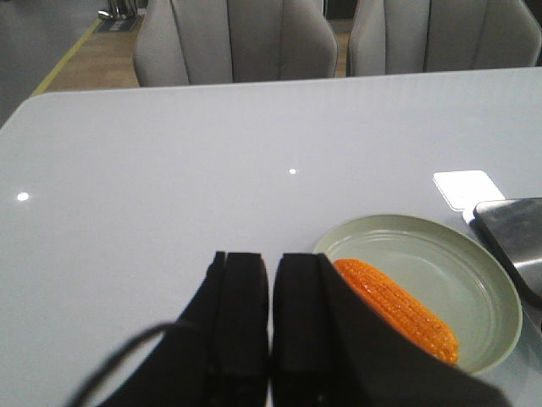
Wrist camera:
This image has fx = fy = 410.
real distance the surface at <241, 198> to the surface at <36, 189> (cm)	28.8
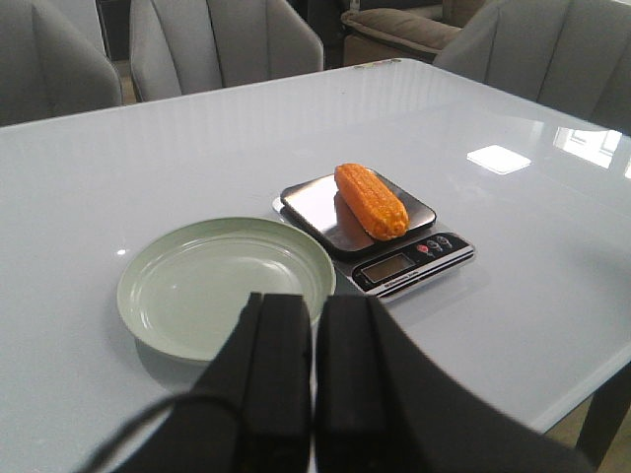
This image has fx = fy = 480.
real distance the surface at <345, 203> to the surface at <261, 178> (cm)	16.7
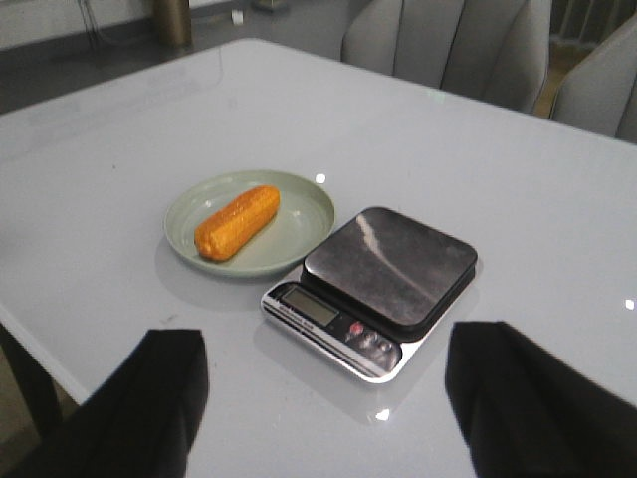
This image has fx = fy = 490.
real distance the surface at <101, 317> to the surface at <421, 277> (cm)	31.1
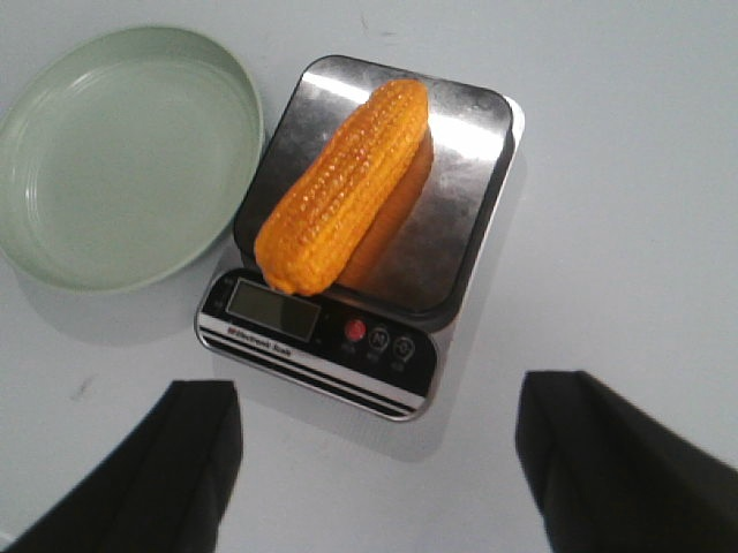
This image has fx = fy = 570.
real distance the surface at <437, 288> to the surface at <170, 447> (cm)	22.1
